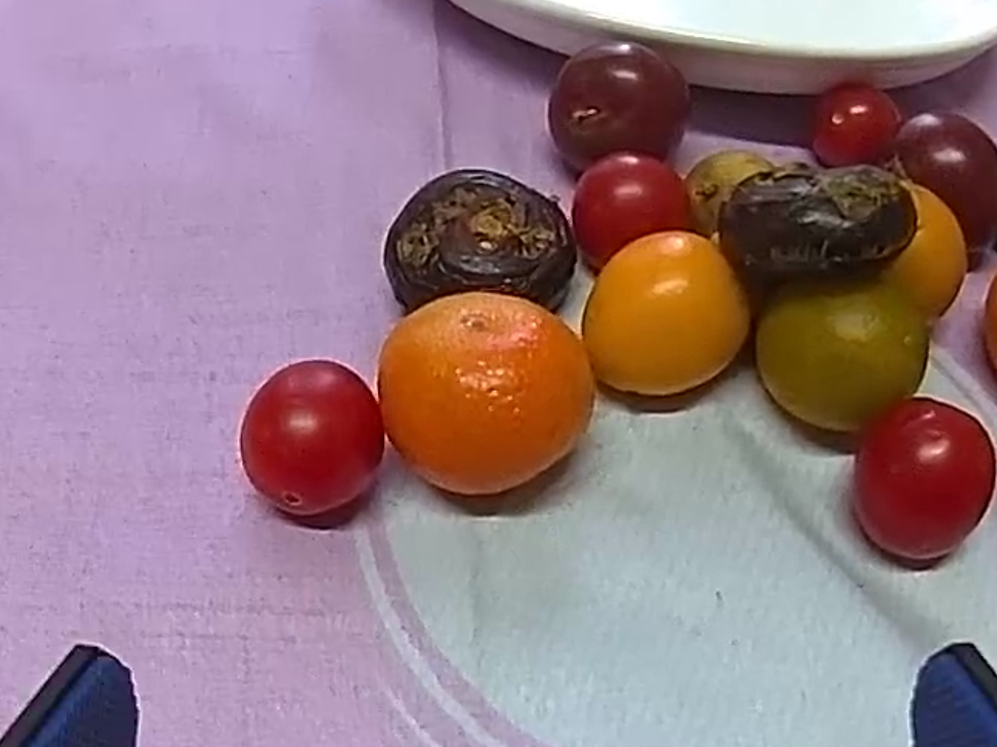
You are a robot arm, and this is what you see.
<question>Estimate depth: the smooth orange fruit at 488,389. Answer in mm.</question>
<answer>Roughly 179 mm</answer>
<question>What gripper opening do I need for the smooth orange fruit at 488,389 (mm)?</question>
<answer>Roughly 42 mm</answer>
